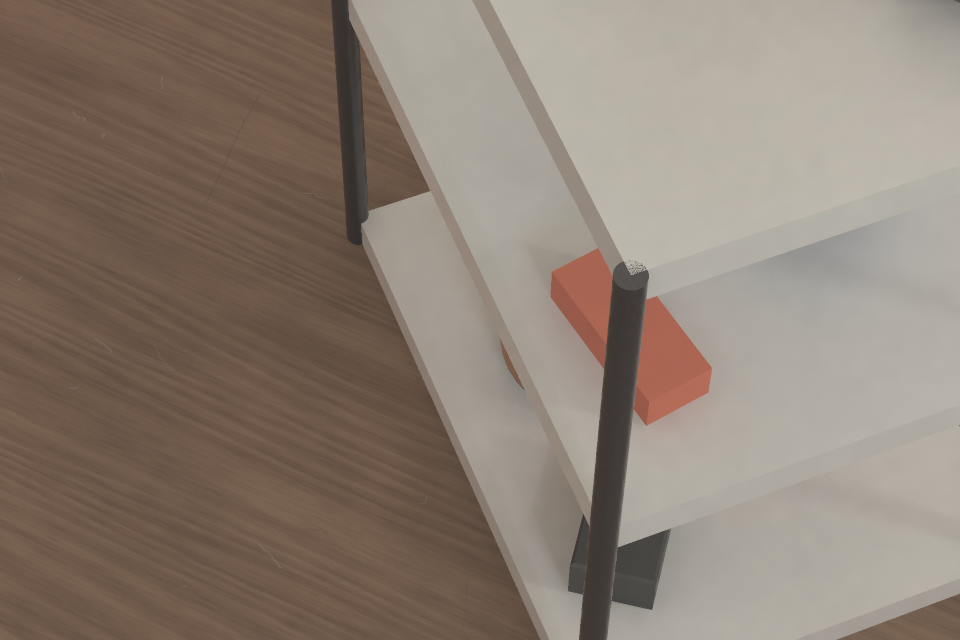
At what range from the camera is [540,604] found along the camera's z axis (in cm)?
91.8

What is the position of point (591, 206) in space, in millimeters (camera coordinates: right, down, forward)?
(29, -30, 668)

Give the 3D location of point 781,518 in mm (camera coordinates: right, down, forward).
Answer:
(111, 73, 937)

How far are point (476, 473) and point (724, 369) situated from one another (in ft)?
0.550

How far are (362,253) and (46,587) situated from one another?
187 mm

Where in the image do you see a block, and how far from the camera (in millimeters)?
(663, 343), 792 millimeters

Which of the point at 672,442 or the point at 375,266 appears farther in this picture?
the point at 375,266

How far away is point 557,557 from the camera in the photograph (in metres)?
0.928

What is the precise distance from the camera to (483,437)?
954 mm

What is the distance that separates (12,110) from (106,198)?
61mm

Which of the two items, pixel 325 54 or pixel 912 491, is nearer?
pixel 912 491

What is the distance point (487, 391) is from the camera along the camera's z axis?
0.965 meters

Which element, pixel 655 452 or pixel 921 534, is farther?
pixel 921 534

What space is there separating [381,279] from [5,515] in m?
0.173

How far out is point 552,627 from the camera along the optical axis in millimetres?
913

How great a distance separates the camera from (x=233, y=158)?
104.0 centimetres

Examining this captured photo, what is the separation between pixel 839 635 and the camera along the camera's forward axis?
92.5 cm

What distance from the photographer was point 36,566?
94.1cm
